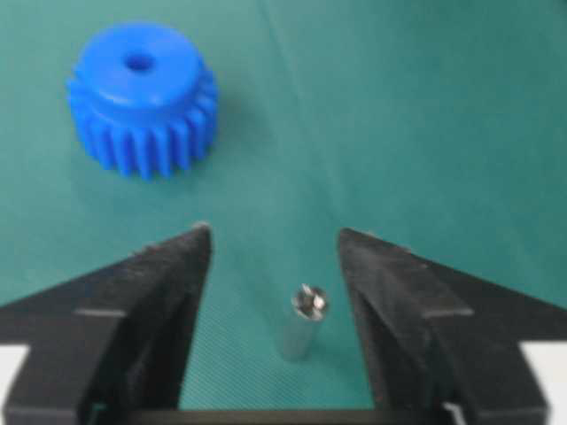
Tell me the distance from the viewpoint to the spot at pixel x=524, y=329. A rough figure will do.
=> Approx. 8 centimeters.
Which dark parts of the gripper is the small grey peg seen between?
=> Fingers
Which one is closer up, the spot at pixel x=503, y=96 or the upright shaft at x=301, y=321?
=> The upright shaft at x=301, y=321.
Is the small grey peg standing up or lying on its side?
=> The small grey peg is standing upright.
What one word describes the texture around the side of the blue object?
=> Ridged
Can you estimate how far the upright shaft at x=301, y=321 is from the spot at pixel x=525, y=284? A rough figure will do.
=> Approx. 12 centimeters.
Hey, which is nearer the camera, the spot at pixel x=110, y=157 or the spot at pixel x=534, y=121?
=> The spot at pixel x=110, y=157.
